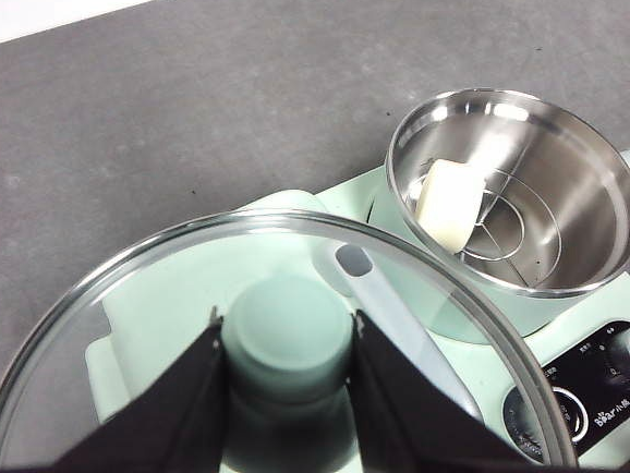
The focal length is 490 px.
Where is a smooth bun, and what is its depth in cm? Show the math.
Pixel: (452, 204)
Endpoints: (418, 197), (477, 213)
Size in pixels = sqrt((477 - 418)^2 + (213 - 197)^2) = 61 px
Real size ≈ 3.9 cm
Distance = focal length * real size / size in pixels = 490 * 3.9 / 61 = 31.3 cm
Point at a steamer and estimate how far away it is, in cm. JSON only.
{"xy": [512, 195], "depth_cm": 37.3}
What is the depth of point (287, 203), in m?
0.357
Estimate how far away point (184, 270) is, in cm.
19.1
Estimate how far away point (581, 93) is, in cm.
56.5
